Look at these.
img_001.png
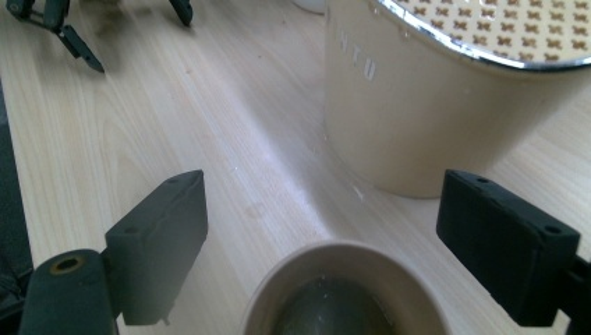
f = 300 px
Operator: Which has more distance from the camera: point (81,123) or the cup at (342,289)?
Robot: Point (81,123).
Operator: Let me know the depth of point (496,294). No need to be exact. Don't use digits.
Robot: Seven centimetres.
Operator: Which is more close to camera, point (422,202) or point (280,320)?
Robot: Point (280,320).
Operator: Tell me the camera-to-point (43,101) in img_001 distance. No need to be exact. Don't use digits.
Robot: Twenty-six centimetres.
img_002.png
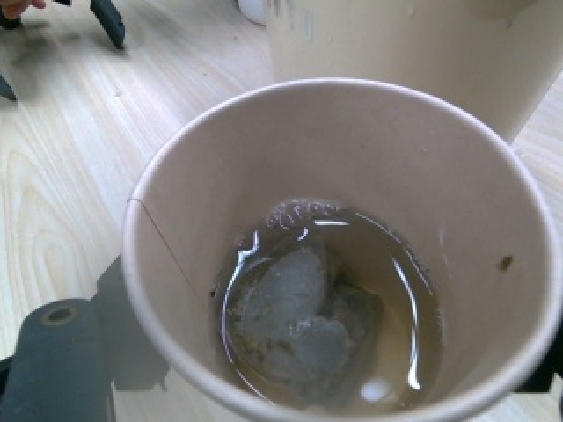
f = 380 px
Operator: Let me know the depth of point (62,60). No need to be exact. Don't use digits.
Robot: Thirty-two centimetres.
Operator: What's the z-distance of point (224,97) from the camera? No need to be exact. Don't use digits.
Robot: Twenty-eight centimetres.
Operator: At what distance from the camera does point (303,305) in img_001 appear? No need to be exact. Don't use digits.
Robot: Fifteen centimetres.
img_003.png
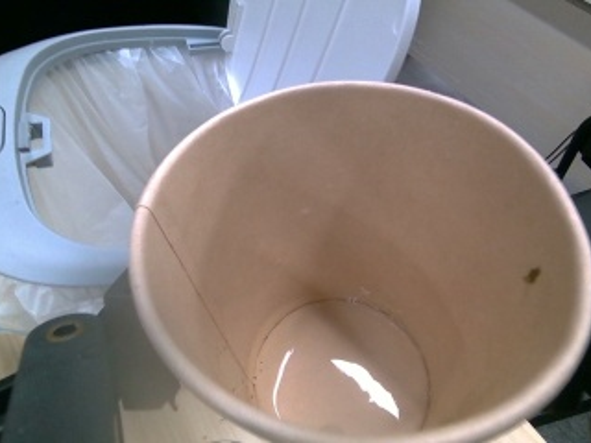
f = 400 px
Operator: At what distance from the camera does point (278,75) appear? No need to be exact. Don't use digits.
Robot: Twenty-three centimetres.
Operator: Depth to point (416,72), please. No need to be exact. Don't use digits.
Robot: One hundred ninety centimetres.
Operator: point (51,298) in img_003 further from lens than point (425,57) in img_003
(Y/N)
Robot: N.
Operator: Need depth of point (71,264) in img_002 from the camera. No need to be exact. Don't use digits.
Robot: Twenty centimetres.
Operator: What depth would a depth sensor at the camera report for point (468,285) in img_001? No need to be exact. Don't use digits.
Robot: Nineteen centimetres.
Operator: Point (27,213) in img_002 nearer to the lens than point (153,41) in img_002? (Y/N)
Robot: Y.
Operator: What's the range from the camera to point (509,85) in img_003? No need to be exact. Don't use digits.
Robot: One hundred thirty-nine centimetres.
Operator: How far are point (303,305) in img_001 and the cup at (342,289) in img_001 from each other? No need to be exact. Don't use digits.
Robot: Two centimetres.
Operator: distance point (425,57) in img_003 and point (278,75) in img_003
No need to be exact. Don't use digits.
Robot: One hundred fifty-nine centimetres.
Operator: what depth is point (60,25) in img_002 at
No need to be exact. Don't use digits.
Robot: Thirty-six centimetres.
